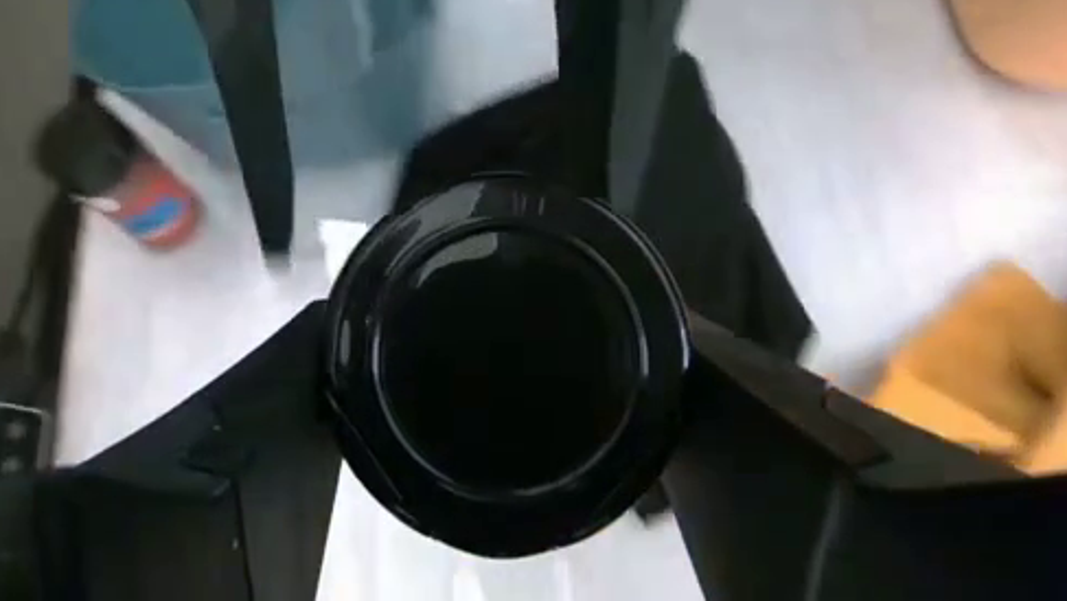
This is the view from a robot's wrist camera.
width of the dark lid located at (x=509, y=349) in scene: 4.1 centimeters
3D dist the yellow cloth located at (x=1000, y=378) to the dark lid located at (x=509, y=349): 39.0 centimeters
